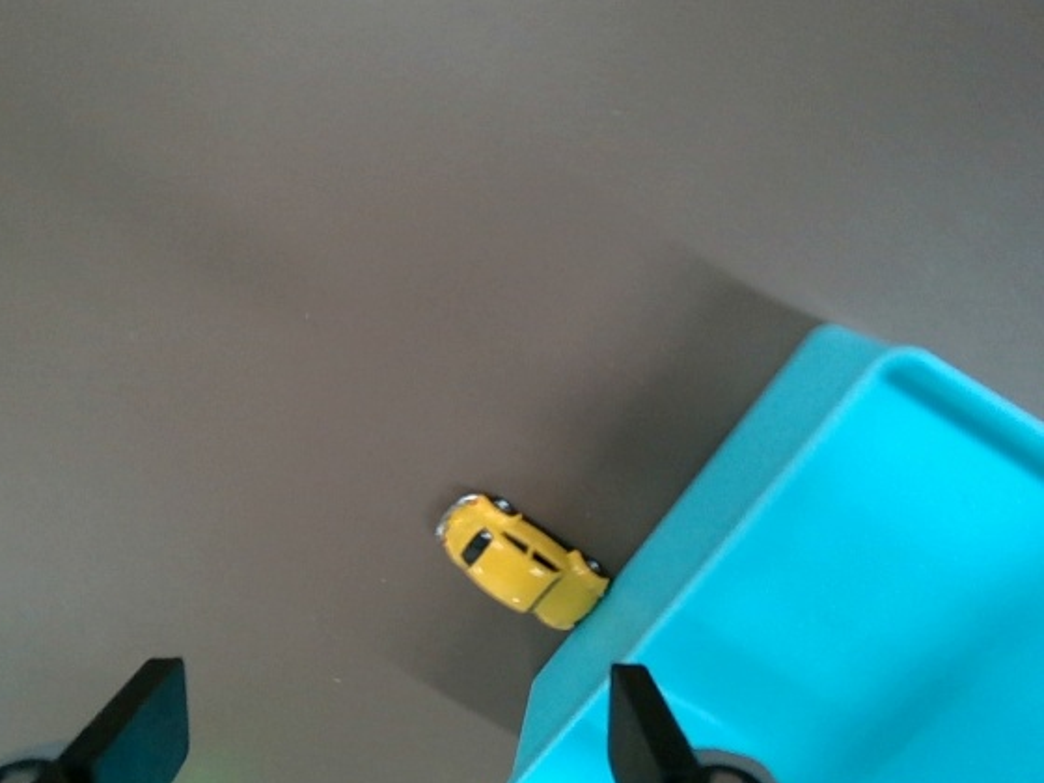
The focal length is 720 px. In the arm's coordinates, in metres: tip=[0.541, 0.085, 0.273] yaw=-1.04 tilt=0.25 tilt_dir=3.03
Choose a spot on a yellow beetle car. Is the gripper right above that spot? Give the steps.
Yellow beetle car: pixel (519, 563)
Going straight down, the gripper lands at: (500, 372)
Error right in the image ≈ 0.014 m
Error up in the image ≈ -0.112 m
Image right, in the arm's axes = (cos(yaw), sin(yaw)) = (cos(-1.04), sin(-1.04)) = (0.506, -0.862)
Image up, in the arm's axes = (-sin(yaw), cos(yaw)) = (0.862, 0.506)
Move = error right × image right + error up × image up = 0.014 × (0.506, -0.862) + (-0.112) × (0.862, 0.506) = (-0.089, -0.069) m
Target = tip + move = (0.541, 0.085) + (-0.089, -0.069) = (0.452, 0.016) m
Length of the move = √((-0.089)² + (-0.069)²) = 0.113 m
Lined up (within 0.02 m)? 0.113 ≥ 0.02, so no
